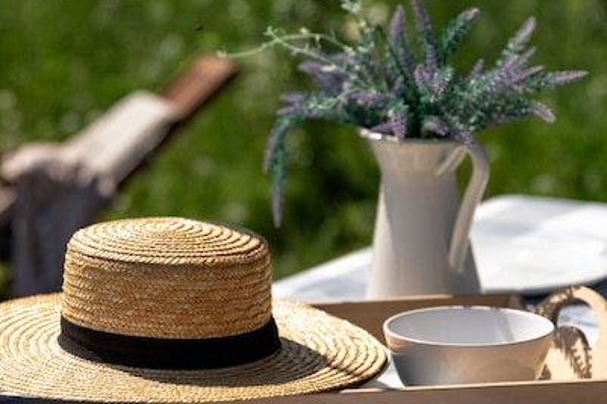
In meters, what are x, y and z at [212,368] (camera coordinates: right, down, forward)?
(-0.11, 0.21, 1.75)

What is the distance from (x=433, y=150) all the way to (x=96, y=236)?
66cm

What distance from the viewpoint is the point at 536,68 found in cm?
210

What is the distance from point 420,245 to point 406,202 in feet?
0.24

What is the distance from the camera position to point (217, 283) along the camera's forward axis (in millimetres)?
1726

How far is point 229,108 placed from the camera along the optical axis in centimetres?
712

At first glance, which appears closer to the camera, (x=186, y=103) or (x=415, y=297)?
(x=415, y=297)

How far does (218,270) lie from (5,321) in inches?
13.4

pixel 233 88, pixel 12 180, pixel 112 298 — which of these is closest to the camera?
pixel 112 298

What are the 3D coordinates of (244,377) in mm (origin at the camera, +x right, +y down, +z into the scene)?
(-73, 218, 1734)

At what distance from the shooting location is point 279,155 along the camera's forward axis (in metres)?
2.20

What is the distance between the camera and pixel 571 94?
21.2 feet

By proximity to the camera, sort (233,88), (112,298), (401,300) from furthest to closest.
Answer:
(233,88), (401,300), (112,298)

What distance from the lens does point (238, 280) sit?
1752 mm

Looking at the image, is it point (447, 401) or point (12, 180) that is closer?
point (447, 401)

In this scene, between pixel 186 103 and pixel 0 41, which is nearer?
pixel 186 103

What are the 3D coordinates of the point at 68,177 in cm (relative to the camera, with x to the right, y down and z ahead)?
(-87, -9, 515)

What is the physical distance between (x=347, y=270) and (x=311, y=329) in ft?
2.38

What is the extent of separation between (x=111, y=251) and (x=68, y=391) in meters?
0.18

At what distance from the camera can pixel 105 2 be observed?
28.1 ft

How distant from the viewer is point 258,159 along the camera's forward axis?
21.4 feet

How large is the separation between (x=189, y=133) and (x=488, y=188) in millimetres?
1671

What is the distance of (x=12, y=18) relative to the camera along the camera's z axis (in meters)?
8.17
